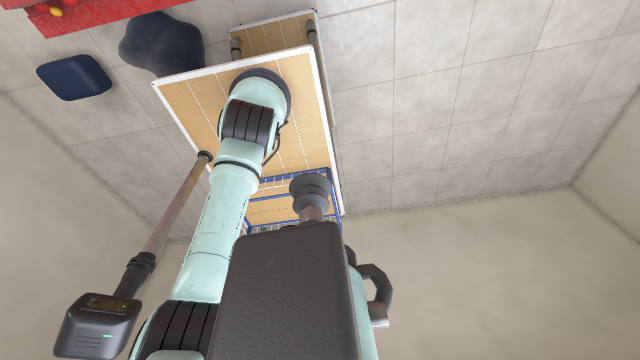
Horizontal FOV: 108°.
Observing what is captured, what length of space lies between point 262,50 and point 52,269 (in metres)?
2.181

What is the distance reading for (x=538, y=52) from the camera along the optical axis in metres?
1.520

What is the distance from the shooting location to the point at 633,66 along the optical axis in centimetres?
159.3

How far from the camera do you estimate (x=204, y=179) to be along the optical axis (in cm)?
217.1

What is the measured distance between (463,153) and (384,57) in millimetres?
1142

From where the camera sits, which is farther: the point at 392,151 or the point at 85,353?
the point at 392,151

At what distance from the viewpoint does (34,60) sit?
1478 millimetres

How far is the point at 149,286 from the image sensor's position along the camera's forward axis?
2.414 meters

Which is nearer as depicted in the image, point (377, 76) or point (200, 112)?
point (200, 112)

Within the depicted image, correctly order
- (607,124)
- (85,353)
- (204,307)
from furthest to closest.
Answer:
(607,124), (85,353), (204,307)

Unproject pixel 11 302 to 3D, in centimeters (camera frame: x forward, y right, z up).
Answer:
(148.5, -196.6, -78.0)

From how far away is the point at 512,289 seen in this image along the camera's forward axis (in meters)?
1.776

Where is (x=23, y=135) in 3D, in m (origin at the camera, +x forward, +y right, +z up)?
(1.669, -2.123, 0.319)

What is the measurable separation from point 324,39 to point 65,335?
1.603 meters

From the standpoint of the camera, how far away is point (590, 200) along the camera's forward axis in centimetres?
215.1

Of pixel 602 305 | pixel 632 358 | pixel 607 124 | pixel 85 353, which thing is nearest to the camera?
pixel 85 353

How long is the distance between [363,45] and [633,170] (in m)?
2.299

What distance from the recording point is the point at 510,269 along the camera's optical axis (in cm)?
188.0

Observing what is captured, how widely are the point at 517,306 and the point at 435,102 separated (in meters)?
1.601

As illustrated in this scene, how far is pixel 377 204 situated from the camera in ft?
8.073

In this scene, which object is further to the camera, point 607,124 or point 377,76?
point 607,124

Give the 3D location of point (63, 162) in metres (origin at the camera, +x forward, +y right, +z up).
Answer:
(1.882, -2.071, 0.141)

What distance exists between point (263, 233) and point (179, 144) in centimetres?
219.0
